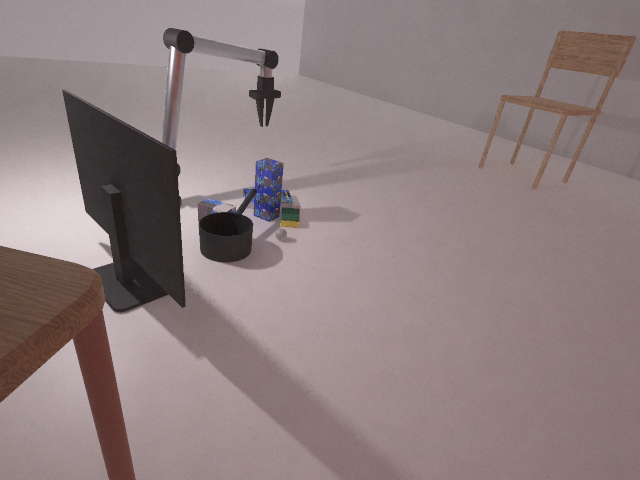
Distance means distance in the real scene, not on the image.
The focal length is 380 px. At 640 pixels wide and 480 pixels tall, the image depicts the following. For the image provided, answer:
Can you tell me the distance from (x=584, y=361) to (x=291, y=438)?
80.1 cm

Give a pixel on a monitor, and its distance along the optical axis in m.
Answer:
(129, 205), 0.887 m

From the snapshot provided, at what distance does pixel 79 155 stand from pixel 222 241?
44.9cm

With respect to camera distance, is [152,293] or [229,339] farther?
[152,293]

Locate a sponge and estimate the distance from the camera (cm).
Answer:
[290, 217], 144.7 cm

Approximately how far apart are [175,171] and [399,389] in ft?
2.133

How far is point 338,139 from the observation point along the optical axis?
2.738m

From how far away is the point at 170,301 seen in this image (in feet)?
3.280

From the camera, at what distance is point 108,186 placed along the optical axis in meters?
0.913

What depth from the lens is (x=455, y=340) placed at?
3.293ft

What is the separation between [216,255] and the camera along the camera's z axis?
1176 mm

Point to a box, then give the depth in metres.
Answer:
(268, 189), 1.409 metres

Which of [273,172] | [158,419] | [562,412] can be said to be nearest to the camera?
[158,419]

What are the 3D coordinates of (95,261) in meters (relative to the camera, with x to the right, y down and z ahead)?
(-0.658, 0.063, 1.112)

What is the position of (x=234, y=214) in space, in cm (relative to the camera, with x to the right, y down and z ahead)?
(-29.0, -8.6, 128.5)

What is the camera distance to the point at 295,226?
144.7 cm

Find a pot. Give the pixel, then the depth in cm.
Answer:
(227, 227), 131.0 cm

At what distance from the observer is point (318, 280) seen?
116.7 cm

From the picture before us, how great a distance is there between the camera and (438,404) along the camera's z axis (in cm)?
81.7

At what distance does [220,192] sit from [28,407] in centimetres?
109.4

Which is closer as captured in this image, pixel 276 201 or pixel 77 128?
pixel 77 128
